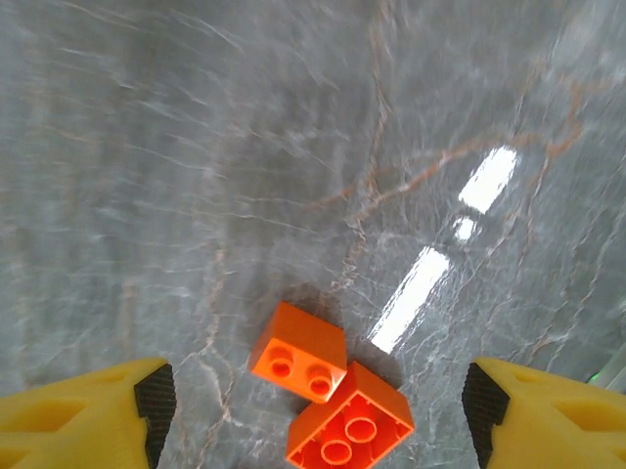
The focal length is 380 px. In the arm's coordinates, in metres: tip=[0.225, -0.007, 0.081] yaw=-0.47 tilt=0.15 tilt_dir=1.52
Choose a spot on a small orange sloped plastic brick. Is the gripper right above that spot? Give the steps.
Small orange sloped plastic brick: pixel (296, 354)
Going straight down, the gripper lands at: (328, 264)
Offset right in the image ~ -0.010 m
Offset up in the image ~ -0.024 m
Image right, in the arm's axes = (cos(yaw), sin(yaw)) = (cos(-0.47), sin(-0.47)) = (0.892, -0.453)
Image up, in the arm's axes = (-sin(yaw), cos(yaw)) = (0.453, 0.892)
Move = offset right * image right + offset up * image up = -0.010 * (0.892, -0.453) + (-0.024) * (0.453, 0.892) = (-0.020, -0.017) m
Goal = tip + move = (0.225, -0.007) + (-0.020, -0.017) = (0.205, -0.024) m
Length of the move = sqrt((-0.020)**2 + (-0.017)**2) = 0.026 m
Lined up (within 0.02 m)? 0.026 >= 0.02, so no
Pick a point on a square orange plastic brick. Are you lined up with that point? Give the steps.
Square orange plastic brick: pixel (350, 428)
Going straight down, the gripper lands at: (328, 264)
Offset right in the image ~ 0.011 m
Offset up in the image ~ -0.066 m
Image right, in the arm's axes = (cos(yaw), sin(yaw)) = (cos(-0.47), sin(-0.47)) = (0.892, -0.453)
Image up, in the arm's axes = (-sin(yaw), cos(yaw)) = (0.453, 0.892)
Move = offset right * image right + offset up * image up = 0.011 * (0.892, -0.453) + (-0.066) * (0.453, 0.892) = (-0.020, -0.064) m
Goal = tip + move = (0.225, -0.007) + (-0.020, -0.064) = (0.205, -0.071) m
Length of the move = sqrt((-0.020)**2 + (-0.064)**2) = 0.067 m
Lined up (within 0.02 m)? 0.067 >= 0.02, so no
